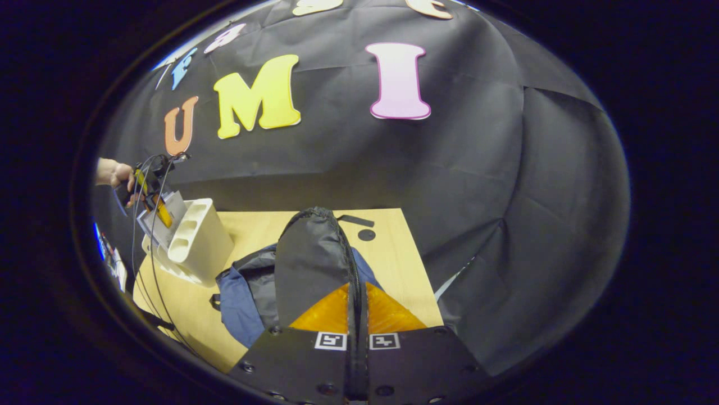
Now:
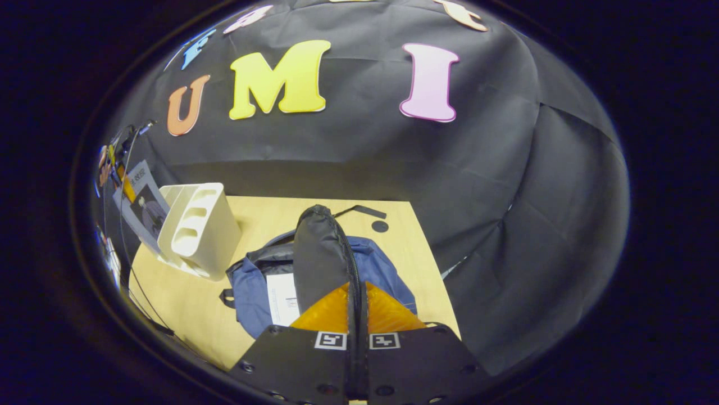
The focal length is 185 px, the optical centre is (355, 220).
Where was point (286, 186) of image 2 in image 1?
[276, 199]
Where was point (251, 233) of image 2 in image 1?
[243, 244]
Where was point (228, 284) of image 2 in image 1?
[217, 290]
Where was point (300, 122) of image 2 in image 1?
[280, 137]
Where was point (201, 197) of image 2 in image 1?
[195, 212]
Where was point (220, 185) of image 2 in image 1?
[210, 200]
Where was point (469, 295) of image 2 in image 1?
[475, 302]
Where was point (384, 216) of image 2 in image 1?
[372, 224]
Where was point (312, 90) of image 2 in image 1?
[286, 105]
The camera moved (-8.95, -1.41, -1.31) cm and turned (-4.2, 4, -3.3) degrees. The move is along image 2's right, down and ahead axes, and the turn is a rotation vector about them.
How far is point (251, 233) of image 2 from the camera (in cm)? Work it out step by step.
Match in image 1: (243, 244)
Lens distortion: too large to triangulate
Estimated depth ≈ 55.1 cm
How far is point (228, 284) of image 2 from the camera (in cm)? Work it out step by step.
Match in image 1: (217, 290)
Lens distortion: too large to triangulate
Estimated depth ≈ 38.1 cm
